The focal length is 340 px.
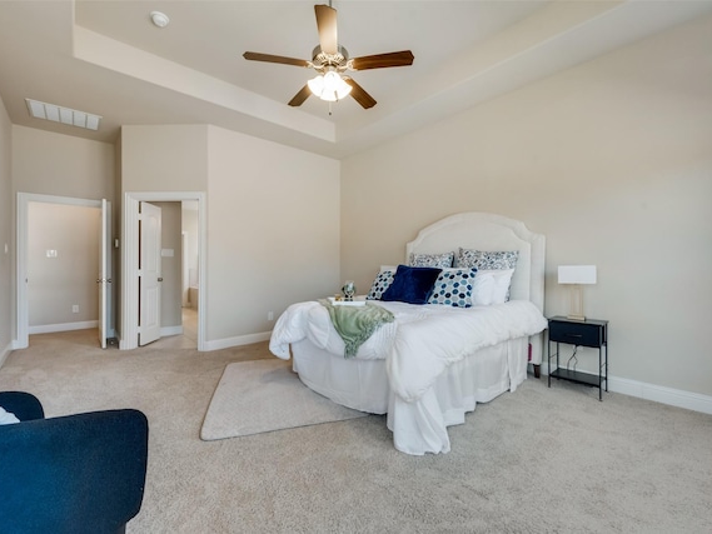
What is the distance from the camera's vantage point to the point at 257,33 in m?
3.05

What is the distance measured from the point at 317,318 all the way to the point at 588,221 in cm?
260

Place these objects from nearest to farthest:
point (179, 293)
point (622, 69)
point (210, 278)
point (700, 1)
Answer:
point (700, 1)
point (622, 69)
point (210, 278)
point (179, 293)

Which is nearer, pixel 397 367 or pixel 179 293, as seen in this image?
pixel 397 367

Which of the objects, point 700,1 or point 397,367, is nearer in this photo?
point 397,367

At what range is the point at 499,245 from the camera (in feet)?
11.9

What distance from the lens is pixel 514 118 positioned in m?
3.60

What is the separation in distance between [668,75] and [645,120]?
34cm

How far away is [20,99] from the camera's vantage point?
12.1 ft

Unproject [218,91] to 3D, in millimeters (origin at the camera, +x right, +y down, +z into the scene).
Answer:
(-1541, -1961, 3813)

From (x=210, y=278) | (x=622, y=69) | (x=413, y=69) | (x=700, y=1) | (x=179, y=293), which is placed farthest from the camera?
(x=179, y=293)

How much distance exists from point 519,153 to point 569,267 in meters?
1.35

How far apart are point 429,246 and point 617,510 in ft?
9.91

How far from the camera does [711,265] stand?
2.53 metres

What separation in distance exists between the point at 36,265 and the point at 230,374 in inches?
186

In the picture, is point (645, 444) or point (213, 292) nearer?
point (645, 444)

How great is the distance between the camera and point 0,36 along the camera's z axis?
266 centimetres

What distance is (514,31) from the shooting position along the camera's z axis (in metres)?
2.97

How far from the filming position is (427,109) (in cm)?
396

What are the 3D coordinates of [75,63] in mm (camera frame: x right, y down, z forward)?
(-2471, -1798, 2995)

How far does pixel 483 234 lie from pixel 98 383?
13.5 feet

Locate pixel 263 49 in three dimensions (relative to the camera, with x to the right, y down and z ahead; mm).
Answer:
(-895, -2103, 3293)

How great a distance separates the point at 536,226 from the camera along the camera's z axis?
3474mm
